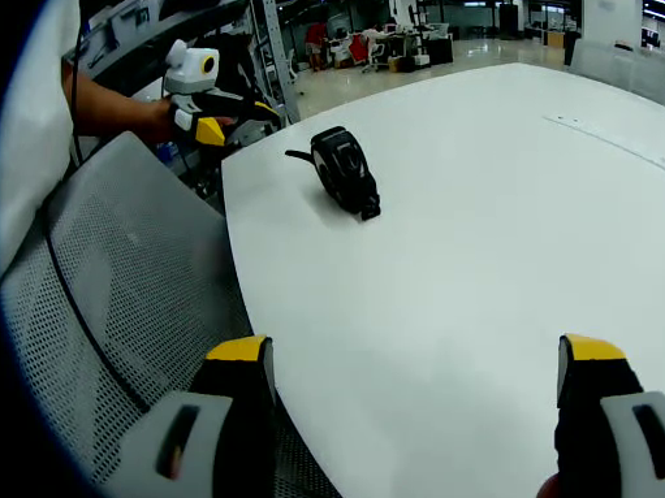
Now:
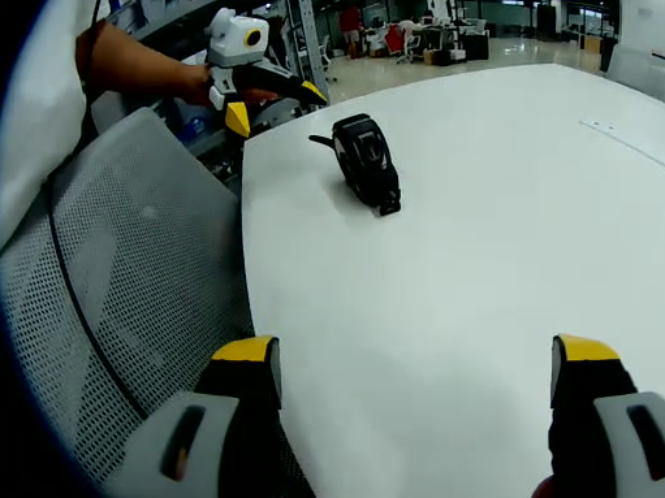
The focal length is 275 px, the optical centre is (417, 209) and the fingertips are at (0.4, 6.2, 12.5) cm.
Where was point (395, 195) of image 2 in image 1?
[374, 201]
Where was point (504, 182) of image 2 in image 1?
[477, 181]
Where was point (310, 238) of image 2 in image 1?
[297, 247]
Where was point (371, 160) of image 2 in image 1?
[350, 170]
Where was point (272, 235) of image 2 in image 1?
[260, 247]
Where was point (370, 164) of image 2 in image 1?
[350, 173]
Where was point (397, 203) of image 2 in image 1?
[377, 208]
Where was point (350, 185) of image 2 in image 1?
[332, 194]
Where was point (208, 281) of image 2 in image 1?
[203, 298]
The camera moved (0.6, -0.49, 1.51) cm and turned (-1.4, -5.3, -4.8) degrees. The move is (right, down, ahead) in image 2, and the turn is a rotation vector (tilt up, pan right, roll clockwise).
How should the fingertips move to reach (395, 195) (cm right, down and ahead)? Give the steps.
Match in image 1: (374, 201)
Lens distortion: small
Corrected for the turn = (374, 201) rotated by (1.4, 5.3, 4.8) degrees = (401, 192)
Shift in x = 401 - 395 = 6 px, too small to triangulate
Depth by eye: about 28.5 cm
Right of the camera = (x - centre x) * depth / focal length = (395 - 417) * 28.5 / 275 = -2.3 cm
Down from the camera = (y - centre y) * depth / focal length = (195 - 209) * 28.5 / 275 = -1.5 cm
Offset = (right, down, depth) - fingertips = (-2.3, -1.5, 28.5) - (0.4, 6.2, 12.5) = (-2.7, -7.7, 16.0) cm
Is that point where the fingertips would close? no
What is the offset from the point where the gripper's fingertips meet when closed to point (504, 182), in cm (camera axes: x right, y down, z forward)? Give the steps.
Match in image 1: (477, 181)
Lens distortion: small
Corrected for the turn = (477, 181) rotated by (1.4, 5.3, 4.8) degrees = (507, 180)
Shift in x = 507 - 504 = 3 px, too small to triangulate
Depth by eye: about 30.6 cm
Right of the camera: about 10.1 cm
Down from the camera: about -3.1 cm
Offset = (right, down, depth) - fingertips = (10.1, -3.1, 30.6) - (0.4, 6.2, 12.5) = (9.7, -9.3, 18.1) cm
Is that point where the fingertips would close? no
